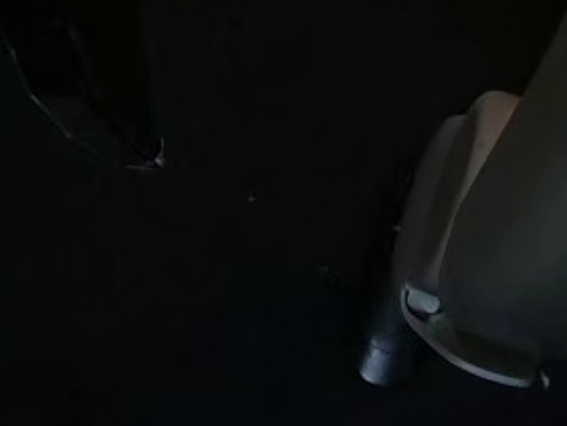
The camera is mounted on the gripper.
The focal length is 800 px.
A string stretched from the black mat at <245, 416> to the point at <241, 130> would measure 22 cm.
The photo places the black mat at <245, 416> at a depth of 60 cm.
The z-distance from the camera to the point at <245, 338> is 61 cm.
